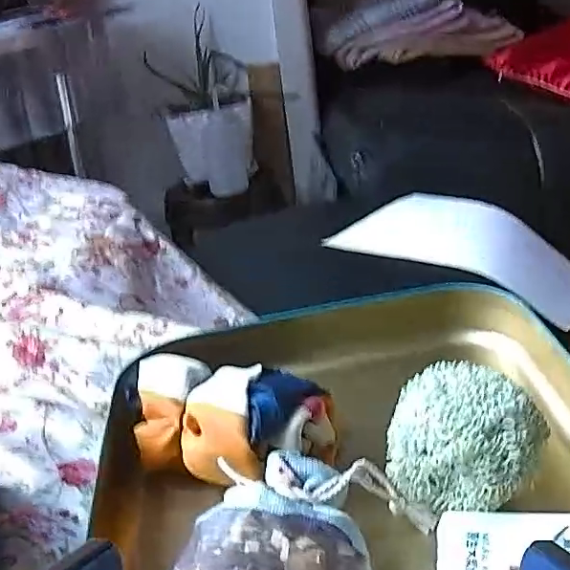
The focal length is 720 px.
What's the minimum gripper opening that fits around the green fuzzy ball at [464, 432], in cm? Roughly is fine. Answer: 6cm
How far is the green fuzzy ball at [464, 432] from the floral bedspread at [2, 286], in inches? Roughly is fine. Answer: 14in
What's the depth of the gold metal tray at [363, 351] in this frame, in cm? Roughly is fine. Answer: 35cm
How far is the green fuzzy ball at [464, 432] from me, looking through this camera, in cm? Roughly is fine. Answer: 24cm
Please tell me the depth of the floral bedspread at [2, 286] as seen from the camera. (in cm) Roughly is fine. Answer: 46cm
